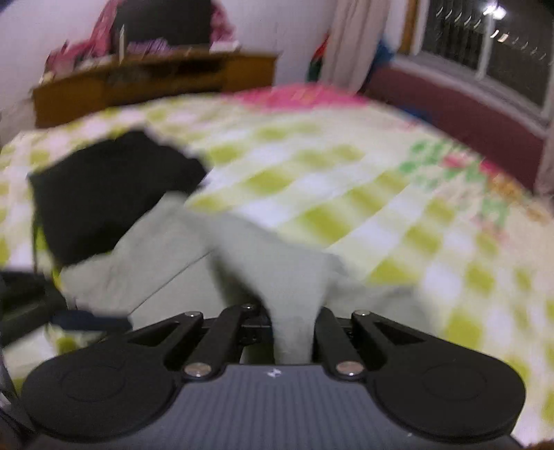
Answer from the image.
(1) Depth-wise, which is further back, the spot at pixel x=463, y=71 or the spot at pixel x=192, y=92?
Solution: spot at pixel x=463, y=71
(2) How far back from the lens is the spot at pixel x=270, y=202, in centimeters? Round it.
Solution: 33
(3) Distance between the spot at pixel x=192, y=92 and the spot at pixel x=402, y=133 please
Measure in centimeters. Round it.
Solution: 100
